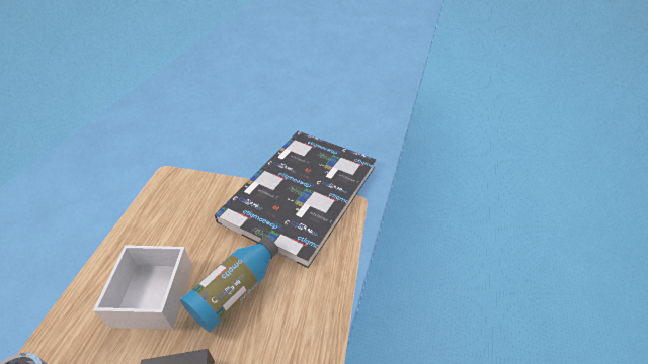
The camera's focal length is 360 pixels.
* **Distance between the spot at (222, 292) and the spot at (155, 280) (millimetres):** 122
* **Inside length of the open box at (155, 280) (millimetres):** 82
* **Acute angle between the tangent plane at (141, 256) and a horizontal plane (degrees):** 90
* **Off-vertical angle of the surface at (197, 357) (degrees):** 90
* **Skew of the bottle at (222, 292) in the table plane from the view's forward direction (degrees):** 36
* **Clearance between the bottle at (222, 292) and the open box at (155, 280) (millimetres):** 10
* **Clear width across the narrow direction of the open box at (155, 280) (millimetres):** 71
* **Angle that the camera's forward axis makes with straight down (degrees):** 45
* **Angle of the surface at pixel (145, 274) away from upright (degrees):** 90
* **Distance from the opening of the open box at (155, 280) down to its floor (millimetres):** 44
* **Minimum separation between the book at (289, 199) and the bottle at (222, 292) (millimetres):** 5
